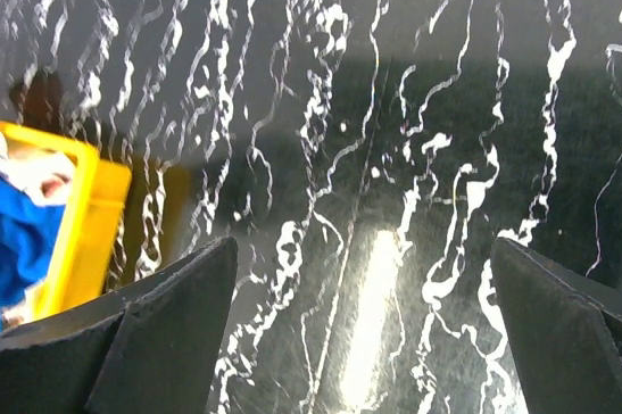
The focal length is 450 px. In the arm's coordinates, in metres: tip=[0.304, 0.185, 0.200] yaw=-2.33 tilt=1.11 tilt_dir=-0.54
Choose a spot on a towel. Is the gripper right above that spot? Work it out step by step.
Towel: pixel (28, 226)
Where the gripper would land: (469, 264)
Gap right in the image ≈ -0.415 m
Gap up in the image ≈ 0.041 m
Image right, in the arm's axes = (cos(yaw), sin(yaw)) = (cos(-2.33), sin(-2.33)) = (-0.688, -0.725)
Image up, in the arm's axes = (-sin(yaw), cos(yaw)) = (0.725, -0.688)
Move = gap right × image right + gap up × image up = -0.415 × (-0.688, -0.725) + 0.041 × (0.725, -0.688) = (0.315, 0.273) m
Goal = tip + move = (0.304, 0.185) + (0.315, 0.273) = (0.619, 0.458) m
Distance to move = √(0.315² + 0.273²) = 0.417 m
Lined up (within 0.02 m)? 0.417 ≥ 0.02, so no
